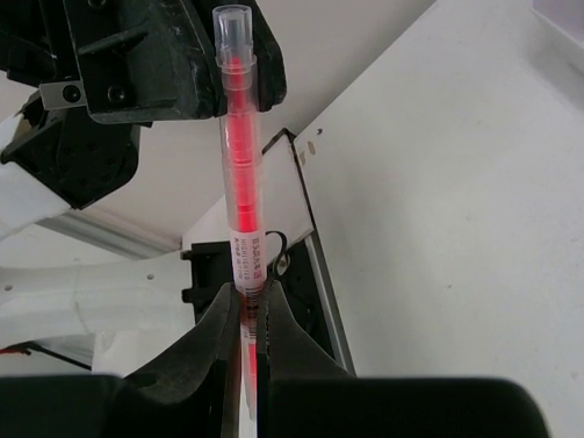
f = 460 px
Query: how far away is pixel (137, 72) from the camera in this shot
Use a full sentence.
Result: As far as I can tell, pixel (137, 72) is 140 mm from the camera.
Query: please estimate depth for pixel (216, 328)
Use a full sentence.
Result: From the lens, pixel (216, 328) is about 99 mm away.
Query: Do you think pixel (318, 308) or pixel (505, 185) is closer to the camera? Use a full sentence.
Result: Between pixel (318, 308) and pixel (505, 185), the lens is nearest to pixel (505, 185).
Query: distance between pixel (505, 185) and pixel (186, 116)? Use a full sentence.
Result: The vector from pixel (505, 185) to pixel (186, 116) has a length of 349 mm.
Query: Check whether the distance from the camera to pixel (88, 174) is below 180 mm. Write 1 for yes and 0 for no.
Result: 0
Query: Compare the depth of pixel (444, 350) and pixel (186, 116). Which is farther? Use a full sentence.
Result: Between pixel (444, 350) and pixel (186, 116), the greater distance from the camera belongs to pixel (444, 350).
Query: how far apart pixel (318, 308) and pixel (88, 174)
Use a full sentence.
Result: The 3D distance between pixel (318, 308) and pixel (88, 174) comes to 290 mm.
